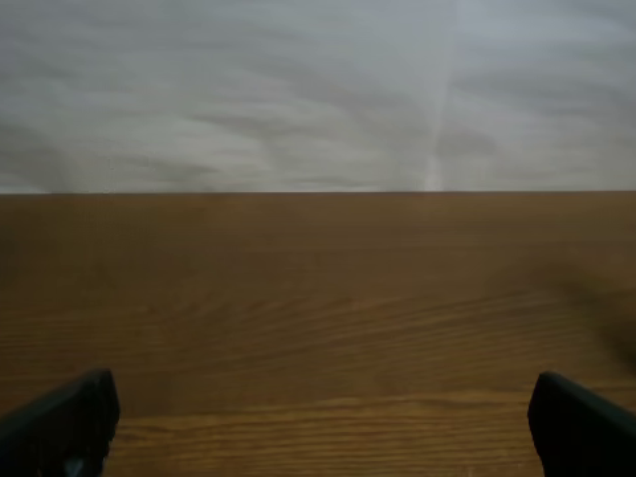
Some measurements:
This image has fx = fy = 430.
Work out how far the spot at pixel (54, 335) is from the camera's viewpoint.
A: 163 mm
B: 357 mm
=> B: 357 mm
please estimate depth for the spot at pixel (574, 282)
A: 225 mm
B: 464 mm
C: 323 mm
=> B: 464 mm
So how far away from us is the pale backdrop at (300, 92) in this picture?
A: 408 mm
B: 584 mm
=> B: 584 mm
